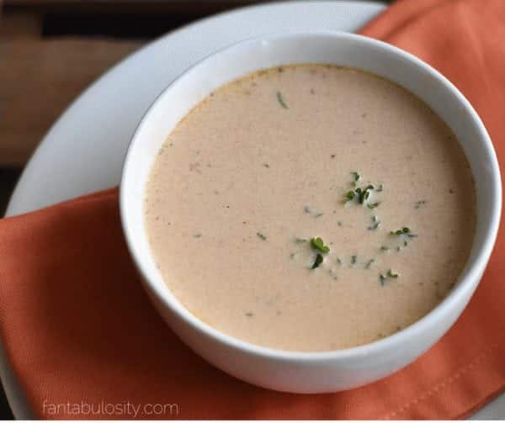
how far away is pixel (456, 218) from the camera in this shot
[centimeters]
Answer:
48.8 cm
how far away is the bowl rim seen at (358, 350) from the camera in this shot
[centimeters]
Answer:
44.0 cm
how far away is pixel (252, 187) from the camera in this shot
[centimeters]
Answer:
50.0 cm
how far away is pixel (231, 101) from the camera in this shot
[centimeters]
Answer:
53.3 cm
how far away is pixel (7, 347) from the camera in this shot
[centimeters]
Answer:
49.9 cm
